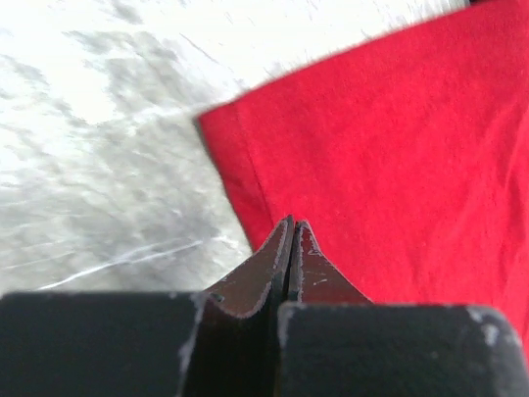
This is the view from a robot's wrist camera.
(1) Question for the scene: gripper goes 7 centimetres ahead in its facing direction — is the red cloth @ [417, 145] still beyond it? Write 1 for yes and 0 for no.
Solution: 1
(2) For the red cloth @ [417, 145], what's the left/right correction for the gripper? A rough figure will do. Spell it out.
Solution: Nine centimetres right
